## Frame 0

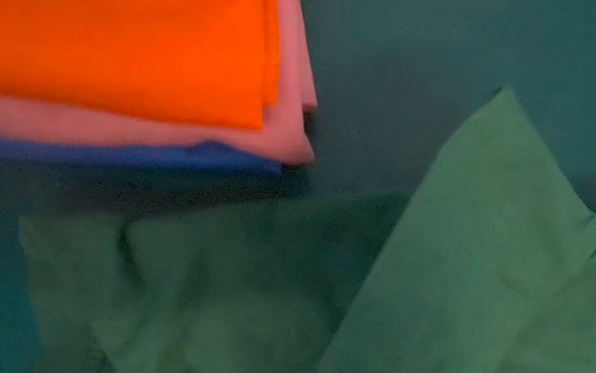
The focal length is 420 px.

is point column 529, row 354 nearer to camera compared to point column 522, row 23 yes
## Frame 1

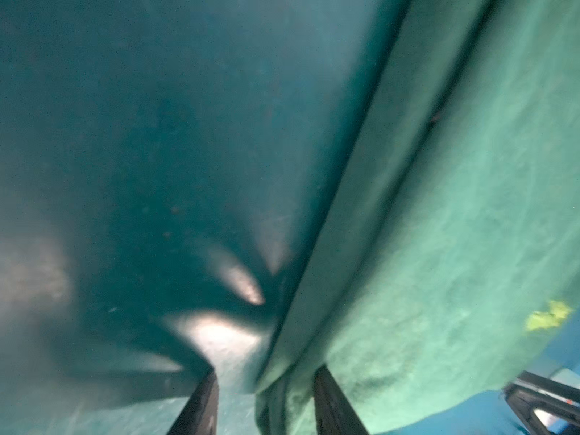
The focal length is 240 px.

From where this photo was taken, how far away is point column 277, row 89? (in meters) 0.063
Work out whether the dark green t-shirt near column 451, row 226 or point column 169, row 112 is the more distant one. dark green t-shirt near column 451, row 226
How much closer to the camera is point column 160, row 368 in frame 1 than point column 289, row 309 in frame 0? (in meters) 0.137
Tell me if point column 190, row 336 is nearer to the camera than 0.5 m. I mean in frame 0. yes
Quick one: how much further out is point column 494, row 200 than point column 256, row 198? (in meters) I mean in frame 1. 0.027
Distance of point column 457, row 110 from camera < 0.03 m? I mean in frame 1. no
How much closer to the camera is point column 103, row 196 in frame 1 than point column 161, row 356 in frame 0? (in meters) 0.154
